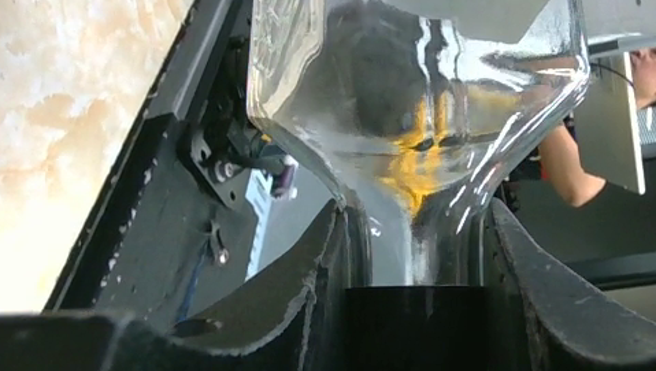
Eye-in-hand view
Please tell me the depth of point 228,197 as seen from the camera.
39.9 centimetres.
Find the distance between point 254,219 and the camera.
44.1 centimetres.
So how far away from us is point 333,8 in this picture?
11.8 centimetres.
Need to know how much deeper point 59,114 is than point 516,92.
16.2 centimetres.
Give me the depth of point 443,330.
11.3 centimetres.
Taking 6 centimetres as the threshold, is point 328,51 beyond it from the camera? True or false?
True.
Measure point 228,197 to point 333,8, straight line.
29.1 centimetres.
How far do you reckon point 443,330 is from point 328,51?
5.9 centimetres.
